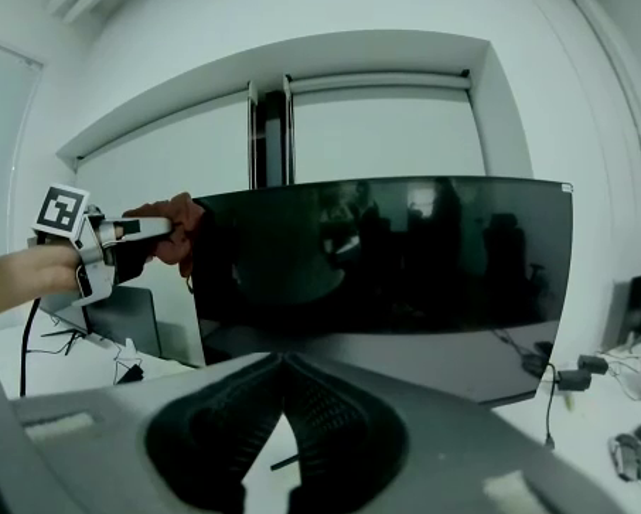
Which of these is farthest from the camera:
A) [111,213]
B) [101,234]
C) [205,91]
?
[111,213]

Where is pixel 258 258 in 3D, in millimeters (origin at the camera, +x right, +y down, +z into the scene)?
(-88, 2, 294)

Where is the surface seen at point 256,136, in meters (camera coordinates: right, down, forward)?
(-0.235, -0.467, 0.728)

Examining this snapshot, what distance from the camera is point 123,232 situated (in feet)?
0.692

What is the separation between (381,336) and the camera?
291 mm

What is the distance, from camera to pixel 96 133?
2.126 feet

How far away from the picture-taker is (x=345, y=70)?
0.642 m

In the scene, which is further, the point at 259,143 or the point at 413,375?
the point at 259,143

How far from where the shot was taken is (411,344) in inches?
11.35

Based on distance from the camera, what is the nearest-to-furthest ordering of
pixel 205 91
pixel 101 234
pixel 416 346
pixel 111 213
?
pixel 101 234 → pixel 416 346 → pixel 205 91 → pixel 111 213

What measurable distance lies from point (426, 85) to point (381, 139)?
0.313 meters

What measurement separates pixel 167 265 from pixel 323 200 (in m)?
0.788

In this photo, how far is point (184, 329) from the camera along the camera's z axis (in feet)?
2.483

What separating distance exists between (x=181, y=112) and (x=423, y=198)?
100.8 centimetres

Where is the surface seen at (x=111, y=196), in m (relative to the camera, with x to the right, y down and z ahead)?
(-1.062, -0.310, 0.755)

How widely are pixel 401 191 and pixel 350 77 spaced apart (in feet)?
2.270

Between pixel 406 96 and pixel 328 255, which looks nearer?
pixel 328 255

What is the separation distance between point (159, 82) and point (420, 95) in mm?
1012

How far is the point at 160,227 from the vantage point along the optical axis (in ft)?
0.841

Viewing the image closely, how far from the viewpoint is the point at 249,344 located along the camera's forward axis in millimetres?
320

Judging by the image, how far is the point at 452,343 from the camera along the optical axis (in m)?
0.281

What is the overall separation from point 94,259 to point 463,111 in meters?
1.115

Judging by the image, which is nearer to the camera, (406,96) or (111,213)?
(406,96)
